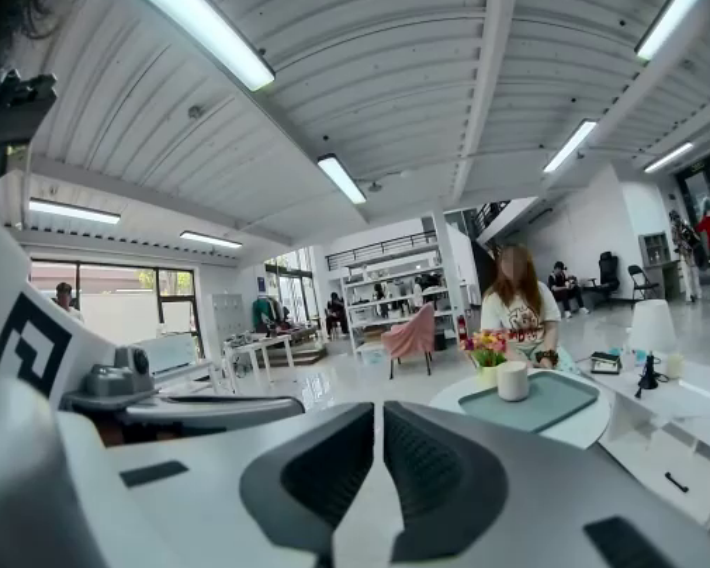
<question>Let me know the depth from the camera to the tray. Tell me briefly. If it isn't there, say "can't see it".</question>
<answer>About 0.35 m.</answer>
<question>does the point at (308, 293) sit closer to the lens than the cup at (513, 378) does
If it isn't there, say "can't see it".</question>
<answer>Nope.</answer>
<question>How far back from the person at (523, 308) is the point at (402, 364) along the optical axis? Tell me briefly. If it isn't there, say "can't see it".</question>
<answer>Just about 1.97 m.</answer>
